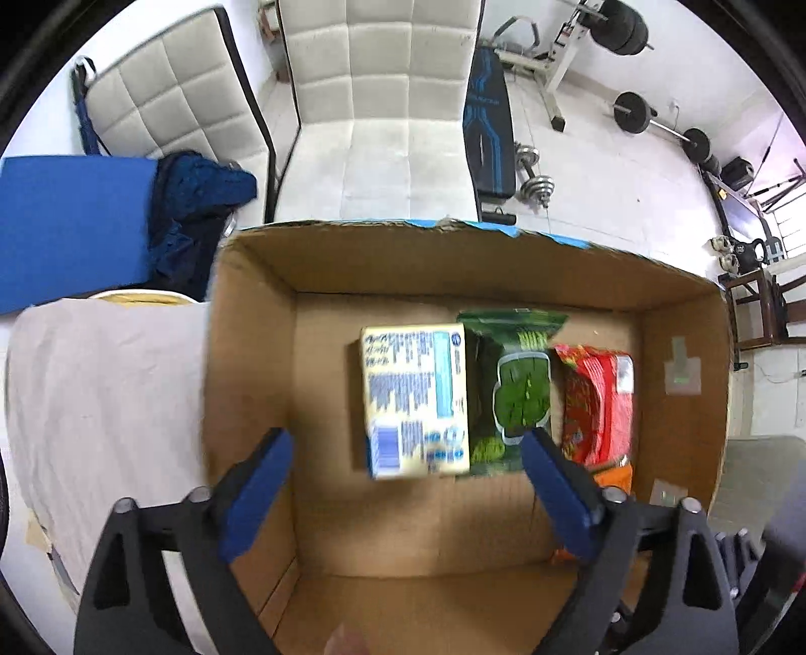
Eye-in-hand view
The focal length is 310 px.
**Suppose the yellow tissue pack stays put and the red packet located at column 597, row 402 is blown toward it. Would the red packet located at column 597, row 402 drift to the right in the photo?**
No

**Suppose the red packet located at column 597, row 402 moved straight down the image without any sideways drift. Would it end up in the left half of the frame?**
No

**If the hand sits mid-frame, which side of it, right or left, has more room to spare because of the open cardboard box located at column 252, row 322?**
Right

